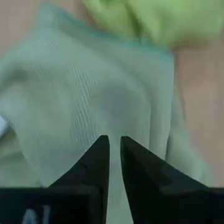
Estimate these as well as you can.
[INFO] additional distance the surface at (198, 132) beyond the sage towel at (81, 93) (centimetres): 8.5
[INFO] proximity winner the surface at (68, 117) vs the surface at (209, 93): surface at (68, 117)
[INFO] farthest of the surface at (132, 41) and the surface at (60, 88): surface at (132, 41)
